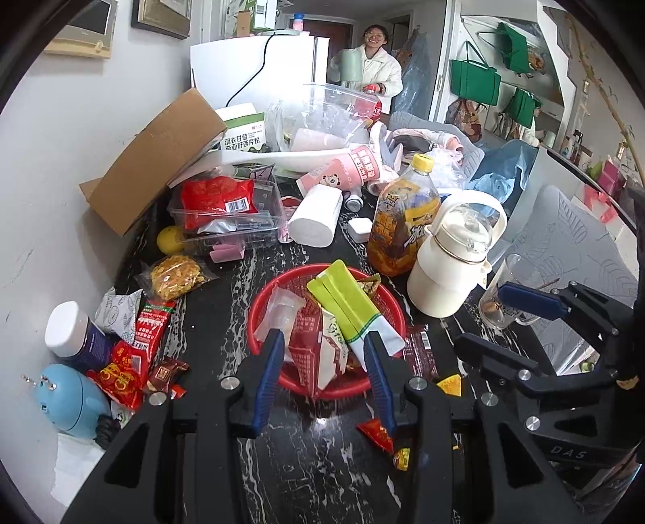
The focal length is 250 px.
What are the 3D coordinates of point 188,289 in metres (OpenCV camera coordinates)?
(-0.207, 0.026, 0.347)

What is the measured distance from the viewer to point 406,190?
31.0 centimetres

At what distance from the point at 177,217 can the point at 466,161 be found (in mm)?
638

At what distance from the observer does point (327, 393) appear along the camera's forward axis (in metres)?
0.214

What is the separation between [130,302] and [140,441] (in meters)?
0.332

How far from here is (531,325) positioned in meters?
0.343

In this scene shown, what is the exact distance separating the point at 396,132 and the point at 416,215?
18.12 inches

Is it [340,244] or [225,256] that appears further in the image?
[340,244]

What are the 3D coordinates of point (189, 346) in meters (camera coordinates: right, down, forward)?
(-0.178, 0.099, 0.291)

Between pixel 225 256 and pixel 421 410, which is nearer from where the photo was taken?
pixel 421 410

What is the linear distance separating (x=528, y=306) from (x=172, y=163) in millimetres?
423

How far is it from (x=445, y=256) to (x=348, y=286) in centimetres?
12.7

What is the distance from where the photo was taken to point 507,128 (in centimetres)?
152.5

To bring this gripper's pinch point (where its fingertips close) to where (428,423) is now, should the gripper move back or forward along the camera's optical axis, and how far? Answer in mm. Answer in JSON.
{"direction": "back", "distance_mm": 74}

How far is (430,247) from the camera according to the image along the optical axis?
29.8 centimetres

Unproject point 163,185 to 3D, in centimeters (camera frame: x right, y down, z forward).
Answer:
(-22.5, -12.4, 28.4)

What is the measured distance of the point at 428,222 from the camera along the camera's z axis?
33.0cm

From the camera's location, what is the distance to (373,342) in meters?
0.106

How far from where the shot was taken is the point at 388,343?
0.249 metres

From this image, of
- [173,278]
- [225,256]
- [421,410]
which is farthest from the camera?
[225,256]

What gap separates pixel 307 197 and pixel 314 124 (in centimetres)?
21.4

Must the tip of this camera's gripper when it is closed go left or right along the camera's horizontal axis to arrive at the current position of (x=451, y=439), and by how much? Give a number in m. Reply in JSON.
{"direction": "right", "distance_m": 0.036}

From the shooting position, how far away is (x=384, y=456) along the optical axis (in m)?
0.213

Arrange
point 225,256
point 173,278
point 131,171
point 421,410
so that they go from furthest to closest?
point 225,256
point 173,278
point 131,171
point 421,410

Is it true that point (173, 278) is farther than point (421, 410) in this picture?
Yes

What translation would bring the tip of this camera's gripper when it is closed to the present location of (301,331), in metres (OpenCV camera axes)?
(-0.017, 0.015, 0.077)

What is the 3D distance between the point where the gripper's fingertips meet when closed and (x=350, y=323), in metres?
0.142
